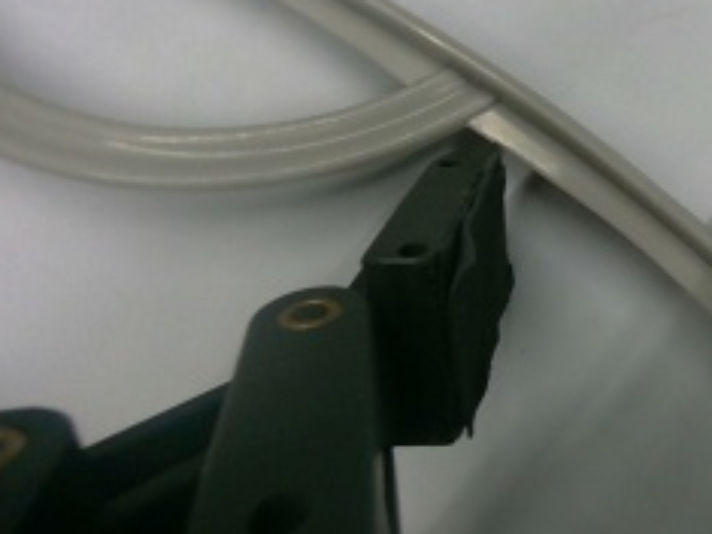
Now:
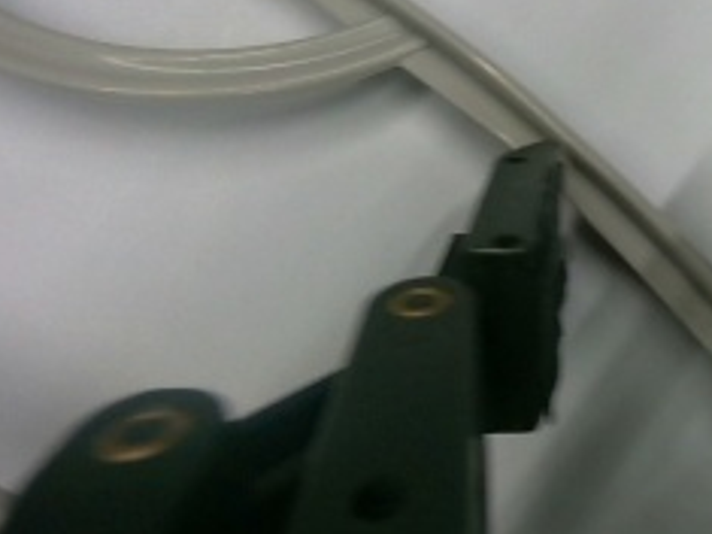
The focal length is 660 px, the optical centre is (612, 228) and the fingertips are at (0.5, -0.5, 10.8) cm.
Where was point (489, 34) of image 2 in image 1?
[541, 73]
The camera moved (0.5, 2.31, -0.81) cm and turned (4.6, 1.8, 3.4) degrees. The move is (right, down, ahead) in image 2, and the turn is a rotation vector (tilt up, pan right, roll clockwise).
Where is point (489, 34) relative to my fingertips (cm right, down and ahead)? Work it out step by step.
Match in image 1: (541, 73)
Lens distortion: small
Corrected for the turn = (541, 73) rotated by (-4.6, -1.8, -3.4) degrees = (514, 132)
Parallax in y = 132 - 34 = 98 px
Pixels from centre = 132 - 228 = -96 px
Depth = (focal length * move down - pixels from centre * move ahead) / parallax = (660 * 2.31 - (-96) * (-0.81)) / 98 = (1524.6 - 77.76) / 98 = 1446.84 / 98 = 14.8 cm
Right of the camera = (x - centre x) * depth / focal length = (489 - 612) * 14.8 / 660 = -2.8 cm
Down from the camera = (y - centre y) * depth / focal length = (34 - 228) * 14.8 / 660 = -4.4 cm
Offset = (right, down, depth) - fingertips = (-2.8, -4.4, 14.8) - (0.5, -0.5, 10.8) = (-3.3, -3.9, 4.0) cm
Between the fingers? no
